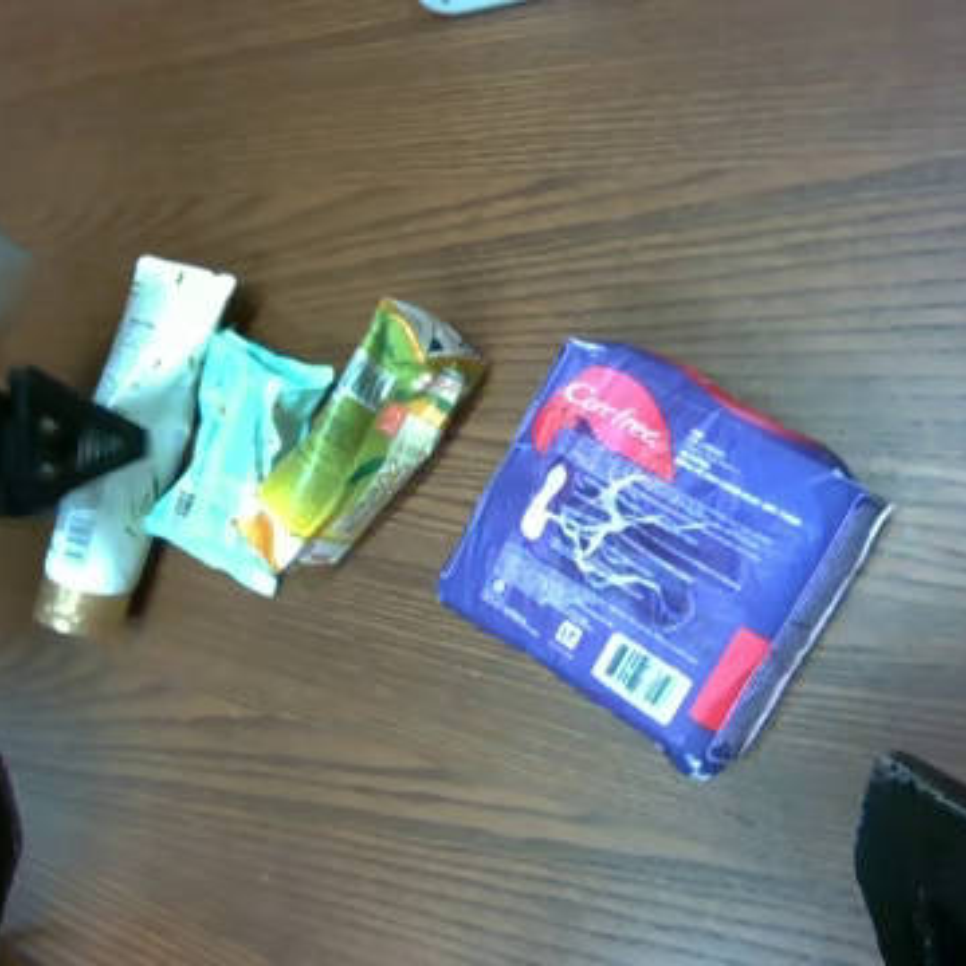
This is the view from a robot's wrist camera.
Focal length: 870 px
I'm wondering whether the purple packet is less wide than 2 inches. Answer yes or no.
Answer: no
